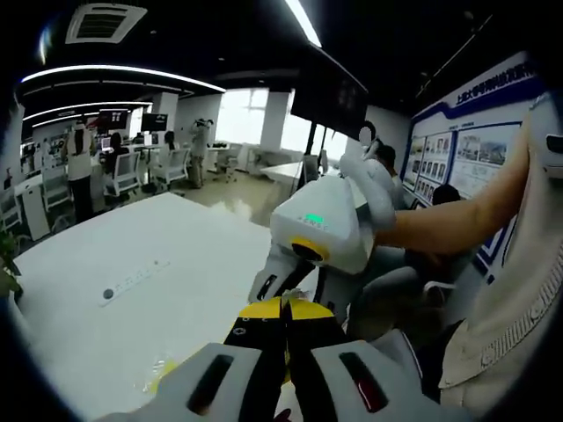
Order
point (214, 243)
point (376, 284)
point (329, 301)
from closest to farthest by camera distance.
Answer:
1. point (329, 301)
2. point (214, 243)
3. point (376, 284)

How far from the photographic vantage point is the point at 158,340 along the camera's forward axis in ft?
0.873

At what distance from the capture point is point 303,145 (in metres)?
4.664

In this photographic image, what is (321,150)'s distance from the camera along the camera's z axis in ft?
5.960

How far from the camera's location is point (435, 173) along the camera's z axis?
6.506 feet

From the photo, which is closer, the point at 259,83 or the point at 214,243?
the point at 214,243

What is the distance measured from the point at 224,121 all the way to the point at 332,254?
6109mm

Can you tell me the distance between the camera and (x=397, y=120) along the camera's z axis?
356.6 centimetres

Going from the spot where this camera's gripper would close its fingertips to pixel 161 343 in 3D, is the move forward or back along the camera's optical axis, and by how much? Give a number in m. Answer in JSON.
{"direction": "forward", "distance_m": 0.139}

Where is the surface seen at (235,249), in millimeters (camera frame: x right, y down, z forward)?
(-187, 143, 675)

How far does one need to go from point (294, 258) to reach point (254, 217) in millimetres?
2622

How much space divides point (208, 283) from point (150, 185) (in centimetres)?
357.0

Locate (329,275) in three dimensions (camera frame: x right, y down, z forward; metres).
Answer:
(0.036, 0.052, 0.142)

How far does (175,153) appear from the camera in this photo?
8.133 ft

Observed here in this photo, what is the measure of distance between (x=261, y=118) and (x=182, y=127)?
10.757 ft

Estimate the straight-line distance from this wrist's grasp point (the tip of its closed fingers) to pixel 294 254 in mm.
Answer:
38

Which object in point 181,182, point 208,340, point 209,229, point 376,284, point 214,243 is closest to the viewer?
point 208,340

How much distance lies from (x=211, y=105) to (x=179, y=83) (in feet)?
4.772

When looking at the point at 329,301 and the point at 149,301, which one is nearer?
the point at 329,301

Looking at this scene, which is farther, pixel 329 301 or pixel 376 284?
pixel 376 284

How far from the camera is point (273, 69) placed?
3424 millimetres

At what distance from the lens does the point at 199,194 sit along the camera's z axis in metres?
3.243

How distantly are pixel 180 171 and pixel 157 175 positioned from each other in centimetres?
43.6

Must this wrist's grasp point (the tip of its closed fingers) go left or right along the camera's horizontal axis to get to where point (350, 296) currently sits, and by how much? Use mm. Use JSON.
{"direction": "right", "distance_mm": 55}

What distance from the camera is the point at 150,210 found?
81.1 centimetres

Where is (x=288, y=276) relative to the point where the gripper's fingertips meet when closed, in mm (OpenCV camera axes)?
(5, 7, 33)

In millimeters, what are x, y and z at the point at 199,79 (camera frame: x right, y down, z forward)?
(-2263, -3478, 3622)
